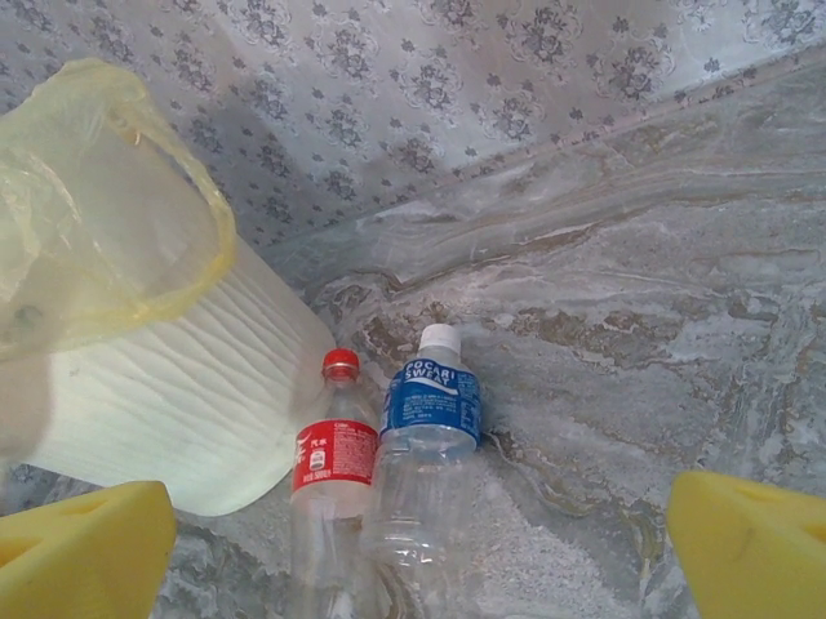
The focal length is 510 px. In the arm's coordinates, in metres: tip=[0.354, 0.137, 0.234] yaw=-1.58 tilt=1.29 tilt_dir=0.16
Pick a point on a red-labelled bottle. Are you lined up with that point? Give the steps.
Red-labelled bottle: pixel (333, 464)
Going straight down, the gripper lands: below the image
Error right in the image ≈ -0.157 m
Error up in the image ≈ 0.125 m
Image right, in the arm's axes = (cos(yaw), sin(yaw)) = (cos(-1.58), sin(-1.58)) = (-0.009, -1.000)
Image up, in the arm's axes = (-sin(yaw), cos(yaw)) = (1.000, -0.009)
Move = error right × image right + error up × image up = -0.157 × (-0.009, -1.000) + 0.125 × (1.000, -0.009) = (0.126, 0.156) m
Target = tip + move = (0.354, 0.137) + (0.126, 0.156) = (0.480, 0.293) m
Length of the move = √(0.126² + 0.156²) = 0.201 m
Lined up (within 0.02 m)? 0.201 ≥ 0.02, so no
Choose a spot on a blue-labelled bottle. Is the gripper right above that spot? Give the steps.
Blue-labelled bottle: pixel (433, 413)
Going straight down, the gripper lands: below the image
Error right in the image ≈ -0.081 m
Error up in the image ≈ 0.137 m
Image right, in the arm's axes = (cos(yaw), sin(yaw)) = (cos(-1.58), sin(-1.58)) = (-0.009, -1.000)
Image up, in the arm's axes = (-sin(yaw), cos(yaw)) = (1.000, -0.009)
Move = error right × image right + error up × image up = -0.081 × (-0.009, -1.000) + 0.137 × (1.000, -0.009) = (0.138, 0.080) m
Target = tip + move = (0.354, 0.137) + (0.138, 0.080) = (0.492, 0.217) m
Length of the move = √(0.138² + 0.080²) = 0.160 m
Lined up (within 0.02 m)? 0.160 ≥ 0.02, so no
